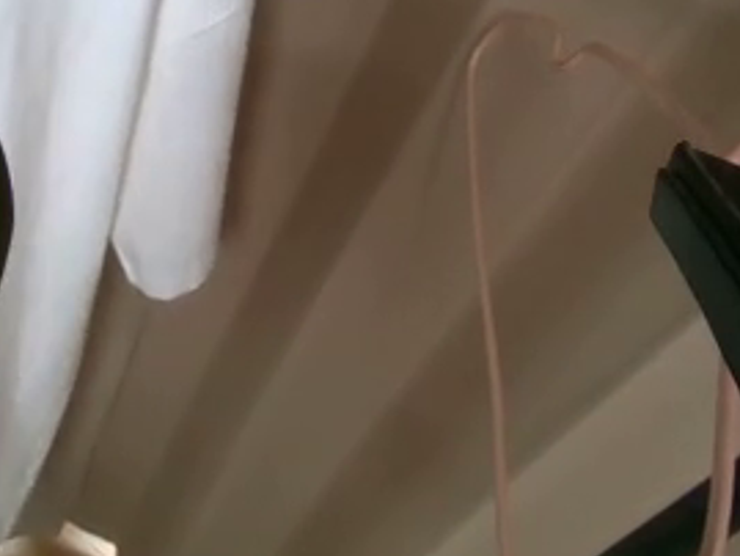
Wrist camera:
- Check whether the point at (x=576, y=20) lies at a greater depth than the point at (x=15, y=378). Write 1 for yes and 0 for no.
- 0
- What distance is the point at (x=108, y=81) from the camera at in inches? Tell me briefly.
- It's 19.3 inches away.
- Quick check: how far is the point at (x=15, y=378) from the point at (x=303, y=227) in inches? Tell me briefly.
- Around 10.5 inches, point to point.
- dist the point at (x=576, y=20) to the point at (x=466, y=94) in inches? Tell me briefly.
- The distance is about 3.2 inches.
- How much distance separates the camera from the point at (x=303, y=227) in inches? Tell me briefly.
- It's 27.8 inches away.
- For this image, determine the depth of the point at (x=647, y=133). Measure in inches. Tell me briefly.
- I'd estimate 21.0 inches.
- Can you estimate how far the point at (x=108, y=81) is from the point at (x=647, y=133) in inches? Tell me briefly.
- That's roughly 12.5 inches.
- Which sits closer to the camera, the point at (x=466, y=94) or the point at (x=535, y=458), in this frame? Tell me briefly.
- The point at (x=466, y=94) is the nearer one.
